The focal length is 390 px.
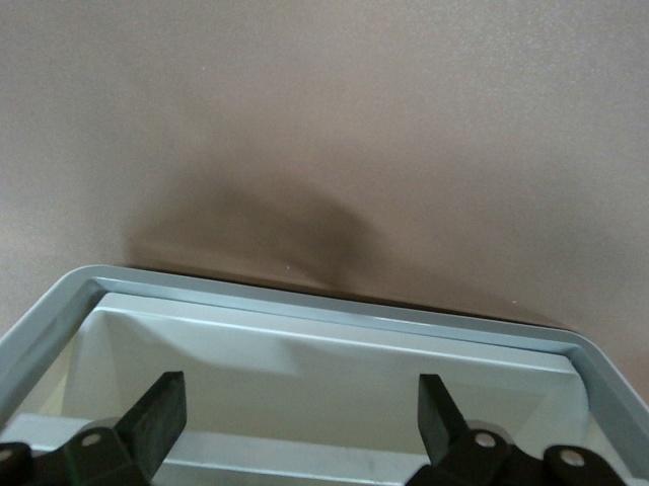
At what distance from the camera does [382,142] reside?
0.17 m

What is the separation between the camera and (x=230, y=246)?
0.20 metres

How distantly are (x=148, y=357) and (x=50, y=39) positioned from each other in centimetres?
14.9

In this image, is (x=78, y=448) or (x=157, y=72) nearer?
(x=78, y=448)

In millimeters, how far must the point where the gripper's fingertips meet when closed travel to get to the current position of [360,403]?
69

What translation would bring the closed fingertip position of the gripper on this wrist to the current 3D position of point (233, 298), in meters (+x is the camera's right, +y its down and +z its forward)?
(-0.037, -0.036, 0.035)

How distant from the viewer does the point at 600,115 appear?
163 mm

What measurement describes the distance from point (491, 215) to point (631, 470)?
0.12m

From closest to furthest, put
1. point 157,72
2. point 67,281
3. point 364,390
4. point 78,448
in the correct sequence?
point 78,448
point 157,72
point 67,281
point 364,390

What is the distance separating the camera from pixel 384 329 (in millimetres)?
205

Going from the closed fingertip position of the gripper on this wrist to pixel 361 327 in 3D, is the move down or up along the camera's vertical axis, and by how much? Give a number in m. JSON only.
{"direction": "up", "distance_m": 0.021}

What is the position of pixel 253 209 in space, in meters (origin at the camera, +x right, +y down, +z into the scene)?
(-0.036, -0.019, 0.192)

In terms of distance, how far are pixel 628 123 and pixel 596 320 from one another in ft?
0.37

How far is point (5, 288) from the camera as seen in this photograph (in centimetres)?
22.4

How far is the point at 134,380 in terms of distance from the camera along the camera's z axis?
0.21 meters

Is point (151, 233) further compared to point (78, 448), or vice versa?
point (151, 233)

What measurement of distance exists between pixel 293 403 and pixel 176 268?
0.327 ft

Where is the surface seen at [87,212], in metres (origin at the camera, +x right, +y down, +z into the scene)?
(-0.121, -0.018, 0.196)

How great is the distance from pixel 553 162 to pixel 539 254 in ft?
0.16

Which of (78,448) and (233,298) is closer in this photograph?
(78,448)

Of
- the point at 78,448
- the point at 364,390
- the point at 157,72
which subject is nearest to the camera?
the point at 78,448

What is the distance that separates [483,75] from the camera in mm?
156

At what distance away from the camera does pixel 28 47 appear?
0.16 metres

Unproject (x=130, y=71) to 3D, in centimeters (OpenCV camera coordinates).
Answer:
(-8.1, -7.3, 16.1)

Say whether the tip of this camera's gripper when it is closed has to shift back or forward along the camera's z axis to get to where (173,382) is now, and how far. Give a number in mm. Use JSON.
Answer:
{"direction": "back", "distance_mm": 23}

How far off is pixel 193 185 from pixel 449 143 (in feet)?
0.39

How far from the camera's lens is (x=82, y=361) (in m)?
0.18
